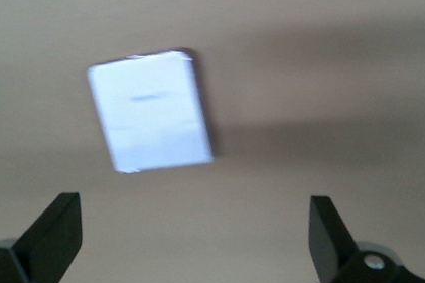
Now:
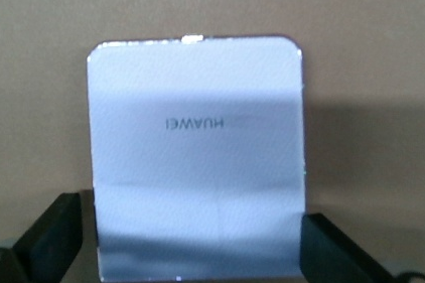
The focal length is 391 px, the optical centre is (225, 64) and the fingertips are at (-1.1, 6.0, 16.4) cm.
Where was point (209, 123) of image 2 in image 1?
[151, 97]
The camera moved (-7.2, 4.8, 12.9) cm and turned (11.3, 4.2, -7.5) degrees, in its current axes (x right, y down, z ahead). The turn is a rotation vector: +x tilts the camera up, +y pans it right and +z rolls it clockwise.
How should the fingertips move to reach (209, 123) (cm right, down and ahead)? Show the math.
In image 1: (151, 97)
Lens distortion: small
Corrected for the turn = (151, 97) rotated by (-11.3, -4.2, 7.5) degrees = (109, 166)
Disparity in x = 109 - 209 = -100 px
Pixels from centre = 109 - 225 = -116 px
Depth = (focal length * move right - pixels from centre * move ahead) / disparity = (391 * (-7.2) - (-116) * 12.9) / (-100) = (-2815.2 - (-1496.4)) / (-100) = -1318.8 / (-100) = 13.2 cm
Right of the camera = (x - centre x) * depth / focal length = (209 - 225) * 13.2 / 391 = -0.5 cm
Down from the camera = (y - centre y) * depth / focal length = (123 - 64) * 13.2 / 391 = 2.0 cm
From the fingertips = (right, down, depth) - fingertips = (-0.5, 2.0, 13.2) - (-1.1, 6.0, 16.4) = (0.6, -4.0, -3.2) cm
Would closing now pinch that exact spot? no
